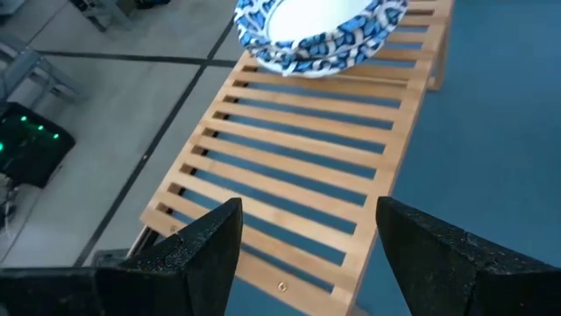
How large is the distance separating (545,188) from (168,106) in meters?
2.225

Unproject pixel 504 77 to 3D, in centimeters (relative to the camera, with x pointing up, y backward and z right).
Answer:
(13.3, -44.7, 35.3)

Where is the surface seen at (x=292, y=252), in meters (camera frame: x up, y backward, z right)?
(-0.081, -0.251, 0.008)

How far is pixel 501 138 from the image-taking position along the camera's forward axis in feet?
1.326

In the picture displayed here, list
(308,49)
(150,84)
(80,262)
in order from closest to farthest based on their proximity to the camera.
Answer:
1. (308,49)
2. (80,262)
3. (150,84)

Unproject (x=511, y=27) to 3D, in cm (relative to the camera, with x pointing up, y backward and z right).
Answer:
(23.2, -48.9, 39.7)

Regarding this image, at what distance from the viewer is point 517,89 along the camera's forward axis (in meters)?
0.432

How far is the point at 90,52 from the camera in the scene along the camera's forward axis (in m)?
3.095

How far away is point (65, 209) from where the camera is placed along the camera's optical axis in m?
1.986

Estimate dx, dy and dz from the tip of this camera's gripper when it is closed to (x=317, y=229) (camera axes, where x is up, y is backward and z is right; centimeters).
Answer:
(-4.2, -14.4, 2.1)

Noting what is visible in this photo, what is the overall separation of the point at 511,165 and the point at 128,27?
368.2 centimetres

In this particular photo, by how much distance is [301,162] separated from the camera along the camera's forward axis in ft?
0.950

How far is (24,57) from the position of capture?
94.36 inches

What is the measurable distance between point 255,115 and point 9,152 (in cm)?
278.6

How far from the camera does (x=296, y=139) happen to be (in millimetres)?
305

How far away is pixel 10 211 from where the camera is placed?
218.3cm

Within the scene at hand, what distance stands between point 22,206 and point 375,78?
9.296ft

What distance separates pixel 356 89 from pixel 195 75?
85.62 inches

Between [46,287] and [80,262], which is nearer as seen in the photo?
[46,287]

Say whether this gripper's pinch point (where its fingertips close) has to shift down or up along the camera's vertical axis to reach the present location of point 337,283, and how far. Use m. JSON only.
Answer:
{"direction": "down", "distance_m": 0.080}

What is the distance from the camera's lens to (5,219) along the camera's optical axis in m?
2.156

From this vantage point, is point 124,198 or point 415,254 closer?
point 415,254

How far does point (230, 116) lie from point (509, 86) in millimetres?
433

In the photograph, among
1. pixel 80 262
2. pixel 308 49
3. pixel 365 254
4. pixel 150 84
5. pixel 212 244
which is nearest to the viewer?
pixel 212 244

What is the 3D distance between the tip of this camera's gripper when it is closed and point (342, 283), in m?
0.145

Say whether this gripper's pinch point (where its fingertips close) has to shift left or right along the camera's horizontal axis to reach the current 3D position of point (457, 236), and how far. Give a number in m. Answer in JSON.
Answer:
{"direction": "right", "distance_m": 0.034}

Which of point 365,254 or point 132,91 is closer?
point 365,254
